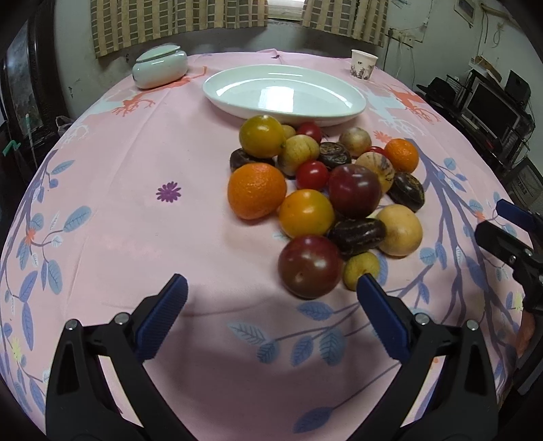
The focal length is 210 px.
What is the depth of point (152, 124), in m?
0.24
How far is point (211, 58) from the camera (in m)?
0.46
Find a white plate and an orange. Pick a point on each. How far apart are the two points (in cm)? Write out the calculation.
White plate: at (293, 94), depth ≈ 31.2 cm
Orange: at (257, 187), depth ≈ 14.1 cm
Difference across the image ≈ 19.4 cm
Depth difference = 31.2 − 14.1 = 17.1 cm
Straight-line distance = √(difference across the image² + depth difference²) = √(19.4² + 17.1²) = 25.9 cm
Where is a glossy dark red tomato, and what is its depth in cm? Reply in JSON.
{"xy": [312, 175], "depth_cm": 17.2}
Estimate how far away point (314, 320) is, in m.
0.12
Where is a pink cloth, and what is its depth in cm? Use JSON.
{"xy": [125, 206], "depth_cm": 16.2}
